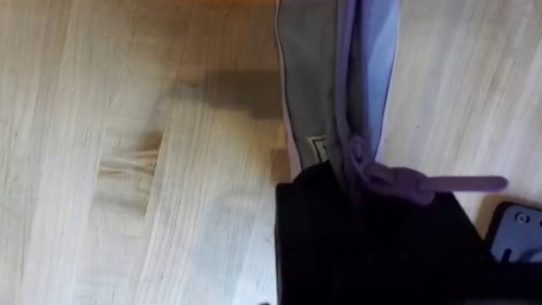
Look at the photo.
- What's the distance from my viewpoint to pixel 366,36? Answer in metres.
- Its depth is about 0.157m.
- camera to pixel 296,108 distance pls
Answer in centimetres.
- 19.2cm or so.
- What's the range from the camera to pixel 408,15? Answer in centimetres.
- Pixel 408,15 sits about 24.5cm away.
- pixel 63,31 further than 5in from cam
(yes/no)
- Yes
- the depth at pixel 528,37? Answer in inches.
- It's roughly 9.7in from the lens.
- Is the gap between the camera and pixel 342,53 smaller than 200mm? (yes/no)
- Yes
